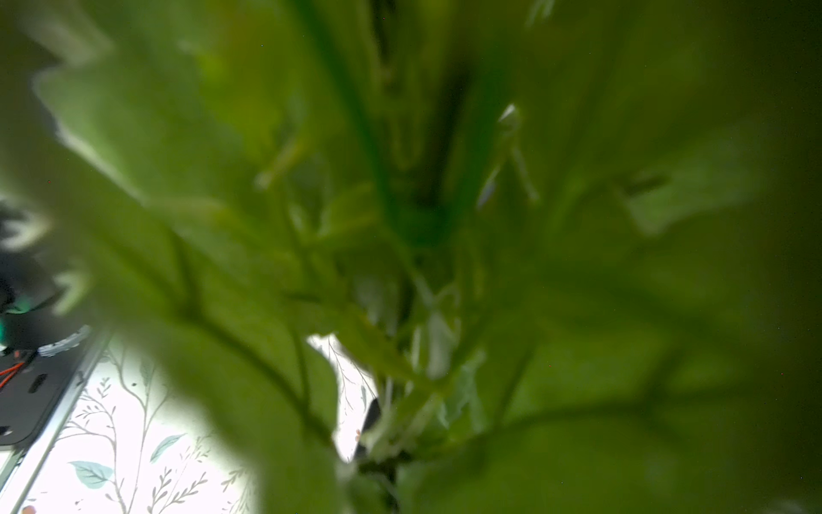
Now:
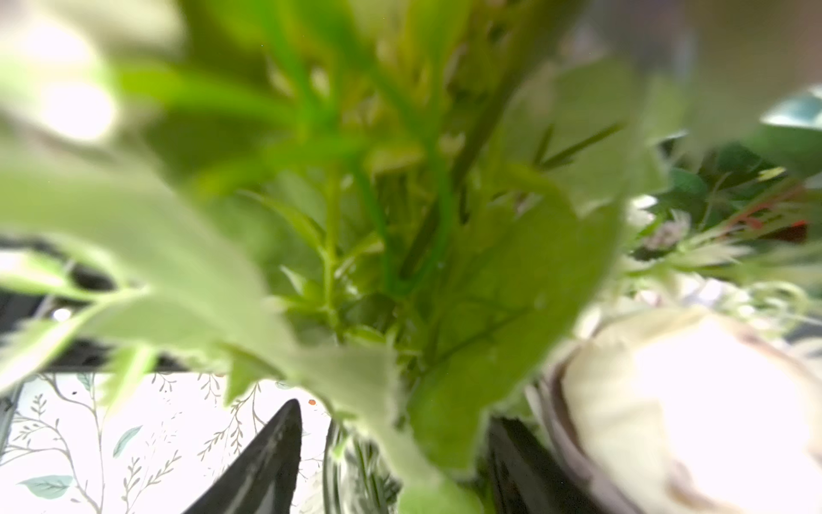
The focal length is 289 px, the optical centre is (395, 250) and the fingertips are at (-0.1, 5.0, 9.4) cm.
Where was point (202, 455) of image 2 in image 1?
[225, 485]
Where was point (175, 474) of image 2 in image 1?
[198, 498]
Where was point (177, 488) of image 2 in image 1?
[197, 511]
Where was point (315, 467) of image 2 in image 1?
out of view
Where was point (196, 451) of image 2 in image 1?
[221, 479]
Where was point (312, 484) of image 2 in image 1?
out of view
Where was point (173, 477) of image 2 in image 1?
[195, 500]
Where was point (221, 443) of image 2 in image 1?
[245, 479]
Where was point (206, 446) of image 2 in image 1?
[230, 477]
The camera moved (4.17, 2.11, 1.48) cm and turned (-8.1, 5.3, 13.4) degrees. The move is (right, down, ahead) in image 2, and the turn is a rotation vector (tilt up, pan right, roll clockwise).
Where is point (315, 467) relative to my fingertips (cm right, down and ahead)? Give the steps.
Same point in image 1: out of view, so can't triangulate
Depth ≈ 27.3 cm
Right of the camera ≈ -7.5 cm
Down from the camera ≈ 19.3 cm
From the fingertips = (right, down, depth) - fingertips = (-7.5, 19.3, 27.3) - (-0.1, 5.0, 9.4) = (-7.4, 14.3, 17.9) cm
Between the fingers? no
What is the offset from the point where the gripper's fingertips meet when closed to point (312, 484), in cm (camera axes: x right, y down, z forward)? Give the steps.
Same point in image 1: out of view, so can't triangulate
Depth ≈ 26.3 cm
Right of the camera ≈ -7.6 cm
Down from the camera ≈ 20.1 cm
From the fingertips = (right, down, depth) - fingertips = (-7.6, 20.1, 26.3) - (-0.1, 5.0, 9.4) = (-7.5, 15.1, 16.9) cm
Between the fingers? no
